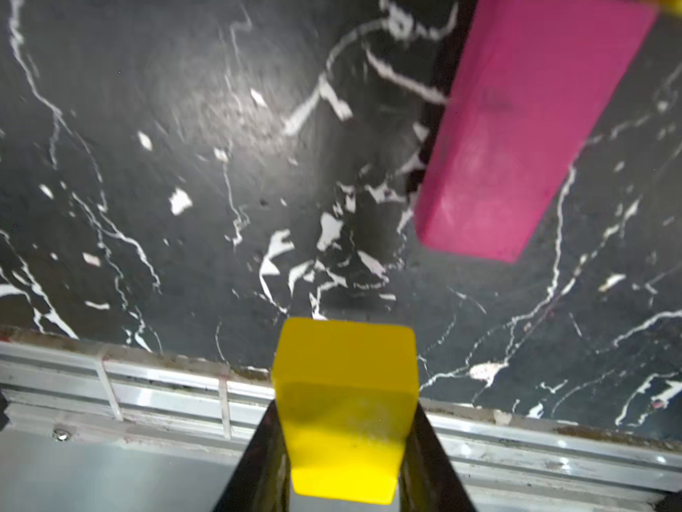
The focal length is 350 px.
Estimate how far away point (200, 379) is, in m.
0.174
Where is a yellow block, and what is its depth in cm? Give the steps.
Pixel: (345, 371)
Edges: (277, 406), (413, 416)
Apparent size = sqrt((413 - 277)^2 + (416 - 406)^2) = 136 px
True size ≈ 2.8 cm
Distance = focal length * true size / apparent size = 350 * 2.8 / 136 = 7.2 cm
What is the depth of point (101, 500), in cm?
28.7
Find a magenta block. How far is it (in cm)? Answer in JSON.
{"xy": [554, 43], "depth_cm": 6.6}
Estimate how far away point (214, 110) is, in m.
0.094
